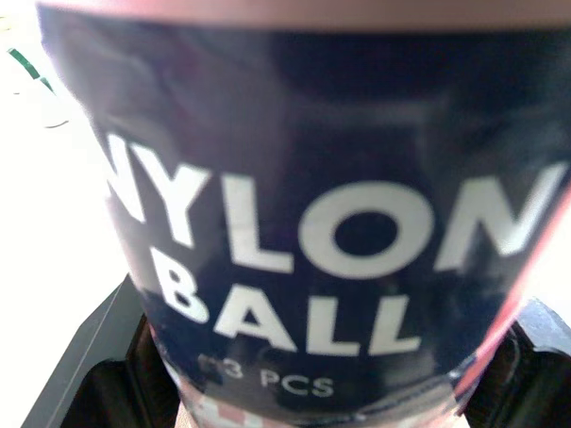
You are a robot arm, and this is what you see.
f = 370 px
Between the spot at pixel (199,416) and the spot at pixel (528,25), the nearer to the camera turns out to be the spot at pixel (528,25).
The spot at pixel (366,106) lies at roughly 34 millimeters from the camera.
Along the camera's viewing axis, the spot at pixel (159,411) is 67 millimeters out.
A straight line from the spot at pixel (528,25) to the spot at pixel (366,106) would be 15 millimeters long.
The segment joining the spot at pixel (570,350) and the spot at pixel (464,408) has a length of 20 millimeters.
